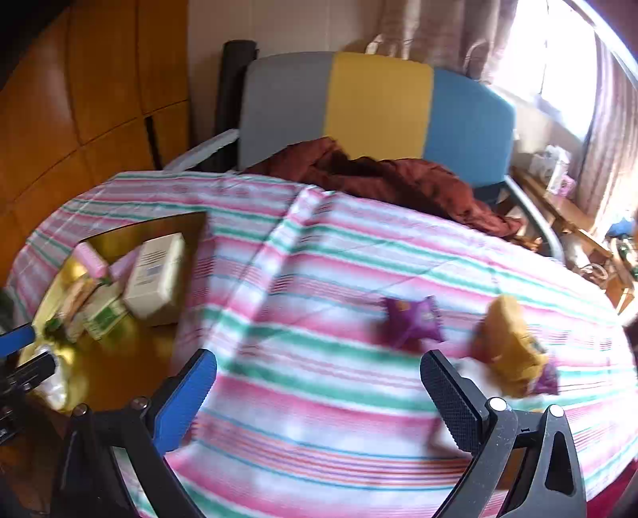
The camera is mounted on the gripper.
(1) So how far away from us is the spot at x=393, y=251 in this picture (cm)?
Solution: 33.7 centimetres
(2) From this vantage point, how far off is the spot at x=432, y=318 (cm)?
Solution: 23.5 centimetres
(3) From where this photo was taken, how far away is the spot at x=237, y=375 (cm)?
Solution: 20.8 centimetres
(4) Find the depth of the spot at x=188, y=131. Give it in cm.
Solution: 110.0 centimetres
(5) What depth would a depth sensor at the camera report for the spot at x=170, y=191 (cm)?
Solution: 45.5 centimetres
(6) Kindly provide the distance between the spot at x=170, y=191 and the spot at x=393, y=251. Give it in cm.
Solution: 48.2 centimetres
